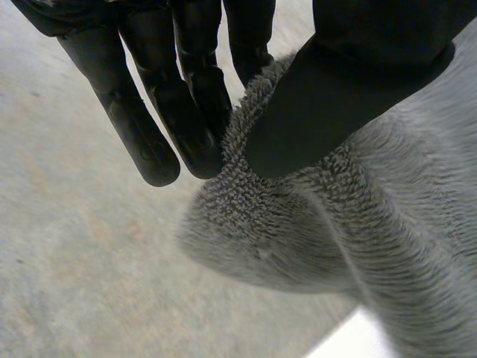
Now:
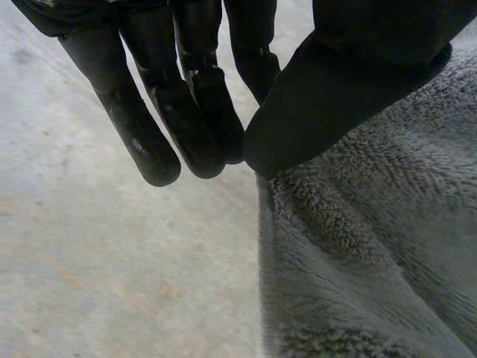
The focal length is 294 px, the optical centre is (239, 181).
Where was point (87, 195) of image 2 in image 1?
[87, 104]
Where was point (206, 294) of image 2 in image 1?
[173, 251]
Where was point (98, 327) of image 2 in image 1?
[50, 242]
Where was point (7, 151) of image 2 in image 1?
[19, 28]
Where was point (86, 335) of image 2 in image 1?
[35, 245]
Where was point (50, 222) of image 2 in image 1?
[39, 117]
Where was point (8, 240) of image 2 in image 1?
out of view
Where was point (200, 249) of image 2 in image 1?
[184, 202]
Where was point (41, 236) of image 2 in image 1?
[25, 128]
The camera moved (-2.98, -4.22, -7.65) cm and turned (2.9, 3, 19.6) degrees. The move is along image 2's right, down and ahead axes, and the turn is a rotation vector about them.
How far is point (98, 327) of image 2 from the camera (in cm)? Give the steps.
Match in image 1: (50, 242)
Lens distortion: small
With the camera's turn undone = (50, 242) rotated by (-2.9, -3, -19.6) degrees = (60, 326)
Disparity in x = 60 - 98 = -38 px
Pixels from centre = 60 - 239 = -179 px
Depth = (focal length * move right - pixels from centre * move ahead) / disparity = (294 * (-2.98) - (-179) * (-7.65)) / (-38) = (-876.12 - 1369.35) / (-38) = -2245.47 / (-38) = 59.1 cm
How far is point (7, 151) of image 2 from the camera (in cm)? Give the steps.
Match in image 1: (19, 28)
Lens distortion: small
With the camera's turn undone = (19, 28) rotated by (-2.9, -3, -19.6) degrees = (-39, 126)
Disparity in x = -39 - 7 = -46 px
Pixels from centre = -39 - 239 = -278 px
Depth = (focal length * move right - pixels from centre * move ahead) / disparity = (294 * (-2.98) - (-278) * (-7.65)) / (-46) = (-876.12 - 2126.7) / (-46) = -3002.82 / (-46) = 65.3 cm
